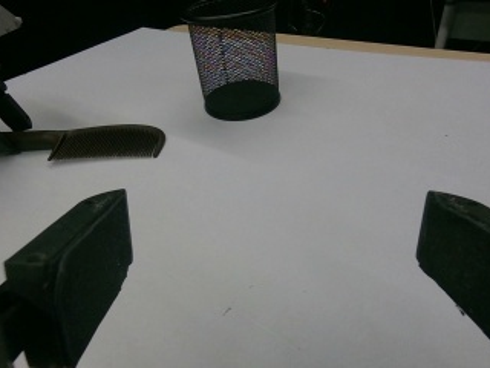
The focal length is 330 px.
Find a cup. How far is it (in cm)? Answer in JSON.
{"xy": [231, 31], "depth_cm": 27.9}
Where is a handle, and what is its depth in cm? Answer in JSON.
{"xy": [40, 140], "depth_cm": 32.9}
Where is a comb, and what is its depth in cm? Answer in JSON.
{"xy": [130, 140], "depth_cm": 32.4}
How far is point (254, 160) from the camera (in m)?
0.281
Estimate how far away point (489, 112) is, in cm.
29.3
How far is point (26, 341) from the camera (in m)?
0.060
